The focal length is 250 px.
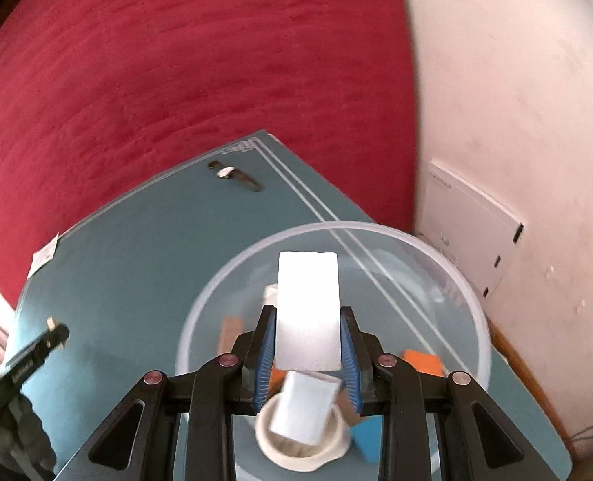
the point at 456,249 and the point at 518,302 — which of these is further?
the point at 456,249

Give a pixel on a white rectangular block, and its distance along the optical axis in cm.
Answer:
(308, 313), 11.2 cm

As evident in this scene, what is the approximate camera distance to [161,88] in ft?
1.415

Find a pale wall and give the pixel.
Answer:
(529, 134)

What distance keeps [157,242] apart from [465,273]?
92.1cm

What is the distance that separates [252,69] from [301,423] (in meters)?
0.623

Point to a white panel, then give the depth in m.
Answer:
(468,232), 0.685 m

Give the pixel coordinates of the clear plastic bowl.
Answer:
(460,281)

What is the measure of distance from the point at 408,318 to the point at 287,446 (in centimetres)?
13.5

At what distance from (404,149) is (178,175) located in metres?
0.680

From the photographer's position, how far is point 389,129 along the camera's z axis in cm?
68.3

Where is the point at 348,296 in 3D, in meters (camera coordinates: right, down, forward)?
(0.045, 0.049, 0.215)

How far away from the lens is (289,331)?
0.359ft

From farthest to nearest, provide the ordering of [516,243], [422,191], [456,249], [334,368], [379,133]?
1. [422,191]
2. [456,249]
3. [379,133]
4. [516,243]
5. [334,368]

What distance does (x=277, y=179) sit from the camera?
1.253 ft

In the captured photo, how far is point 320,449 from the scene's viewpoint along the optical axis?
11.2 centimetres

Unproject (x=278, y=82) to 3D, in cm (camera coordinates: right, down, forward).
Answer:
(-4.5, -37.5, 51.6)

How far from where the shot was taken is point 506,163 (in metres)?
0.461

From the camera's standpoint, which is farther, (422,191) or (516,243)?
(422,191)

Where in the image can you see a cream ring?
(338, 448)

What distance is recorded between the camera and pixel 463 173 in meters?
0.636

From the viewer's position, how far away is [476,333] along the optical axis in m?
0.133
